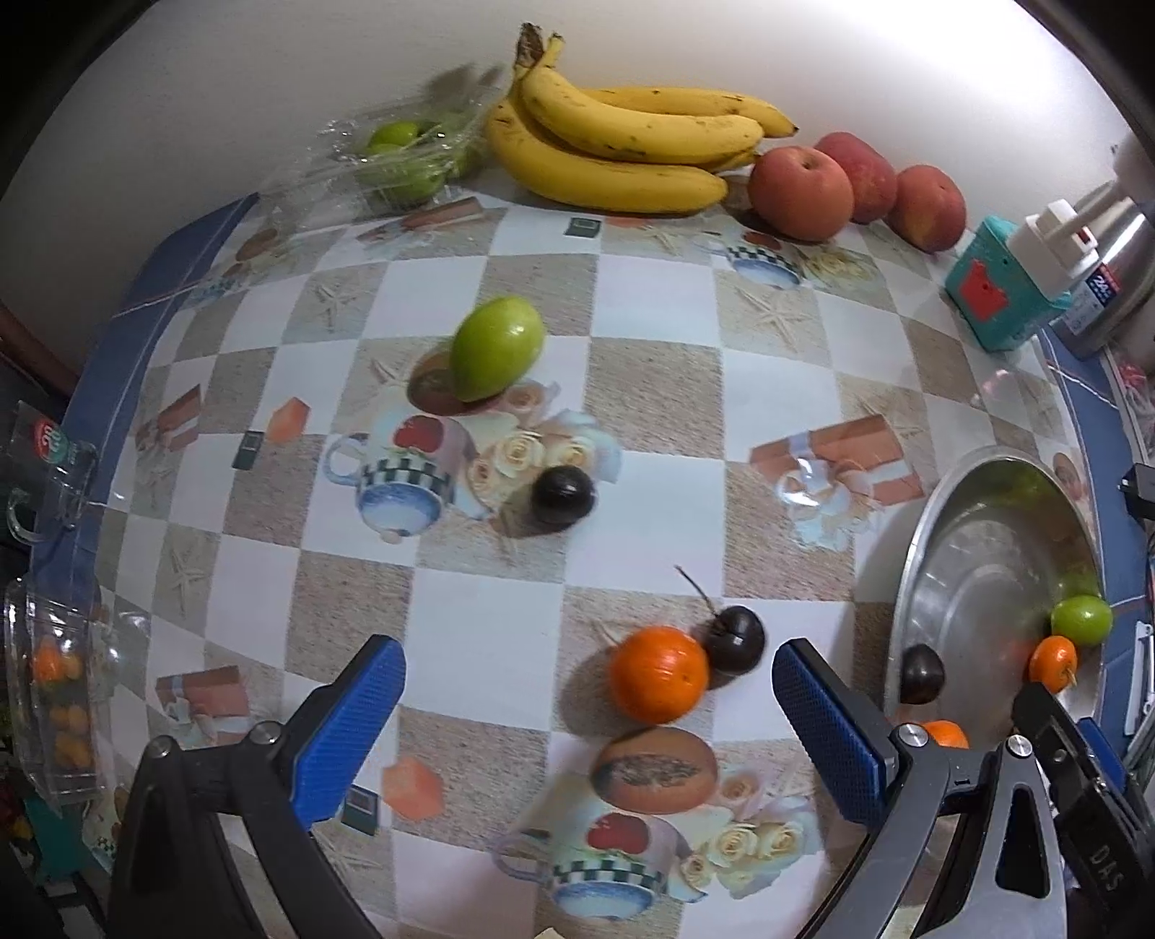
[INFO] object width the dark plum near [564, 493]: 2.7 cm
[INFO] the dark stemmed fruit near [733, 638]/the green fruit near [499, 349] closer to camera: the dark stemmed fruit
